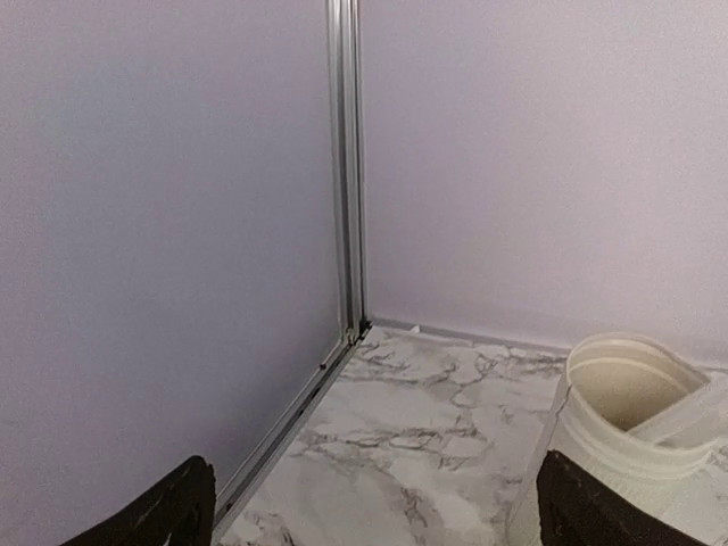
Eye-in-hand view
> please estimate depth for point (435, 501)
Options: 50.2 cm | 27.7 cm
27.7 cm
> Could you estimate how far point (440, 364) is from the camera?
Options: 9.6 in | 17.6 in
17.6 in
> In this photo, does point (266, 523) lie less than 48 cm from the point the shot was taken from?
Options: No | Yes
Yes
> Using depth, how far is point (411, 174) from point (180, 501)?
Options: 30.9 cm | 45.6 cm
45.6 cm
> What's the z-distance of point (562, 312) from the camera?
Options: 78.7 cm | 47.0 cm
47.0 cm
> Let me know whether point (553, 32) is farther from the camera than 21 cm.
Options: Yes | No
Yes
